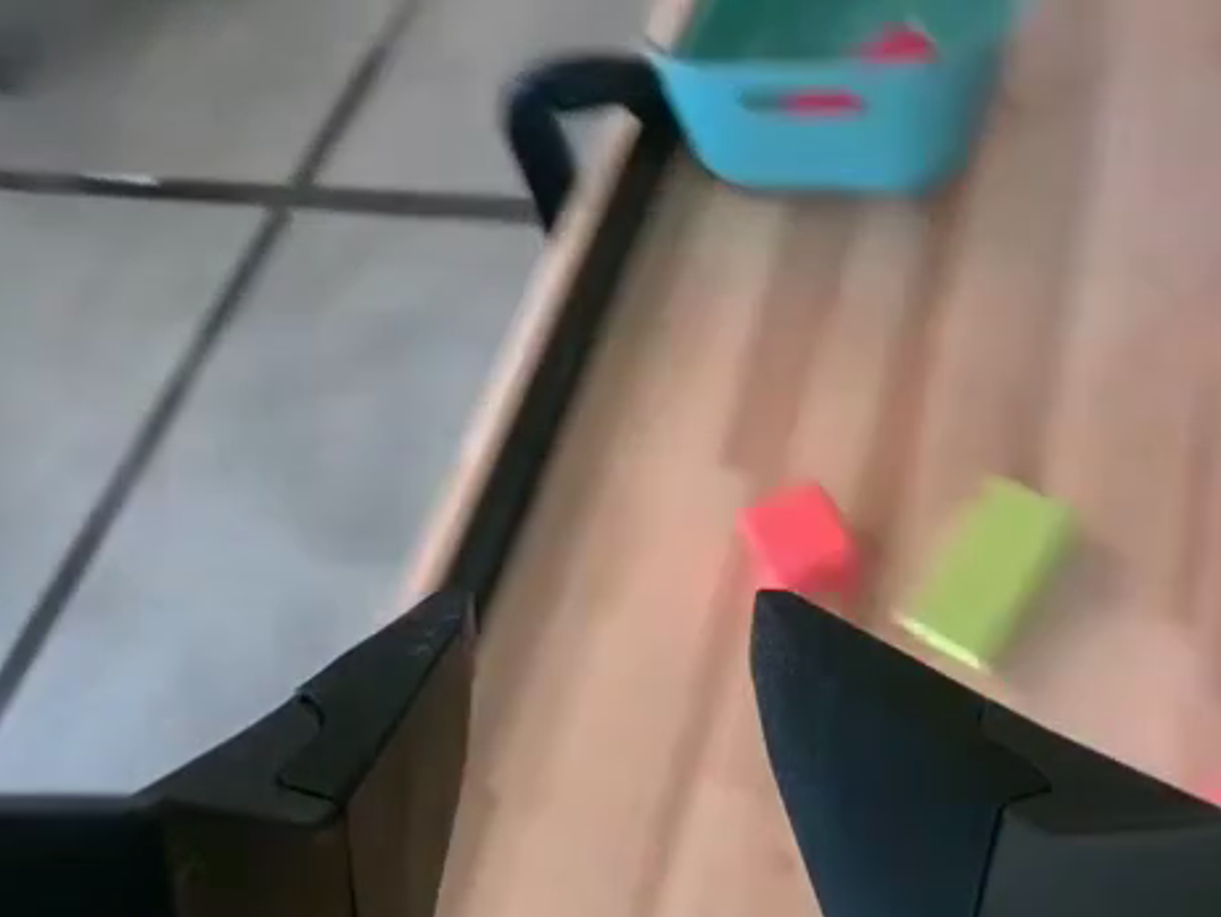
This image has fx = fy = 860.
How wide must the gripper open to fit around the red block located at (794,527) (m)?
0.032 m

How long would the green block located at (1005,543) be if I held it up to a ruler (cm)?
6.2 cm

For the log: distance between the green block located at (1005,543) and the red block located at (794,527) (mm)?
67 mm

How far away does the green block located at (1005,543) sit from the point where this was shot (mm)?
278 mm

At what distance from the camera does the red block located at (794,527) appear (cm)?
28.9 cm

